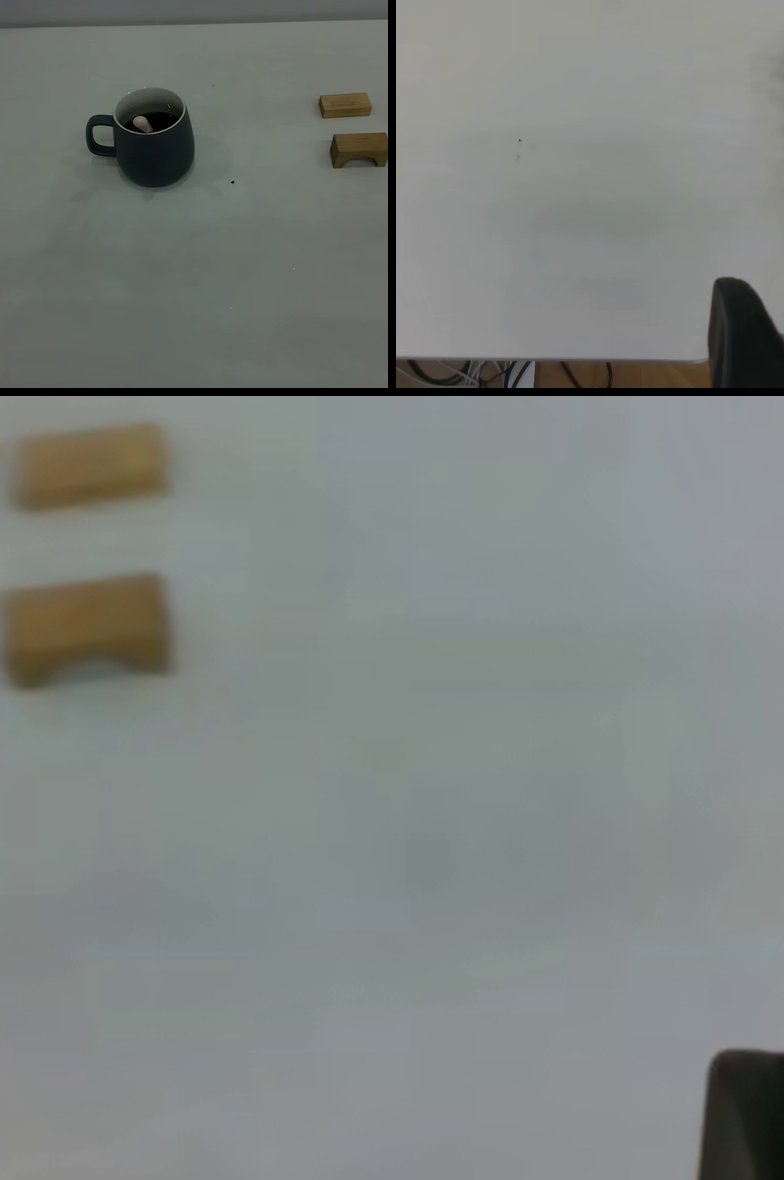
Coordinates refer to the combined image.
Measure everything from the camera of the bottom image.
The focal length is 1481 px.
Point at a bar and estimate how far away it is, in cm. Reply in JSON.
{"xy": [87, 465], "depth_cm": 52.2}
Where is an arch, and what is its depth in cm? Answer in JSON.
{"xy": [87, 629], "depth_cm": 47.1}
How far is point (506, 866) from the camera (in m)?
0.44
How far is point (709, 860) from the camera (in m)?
0.44
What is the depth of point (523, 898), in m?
0.44
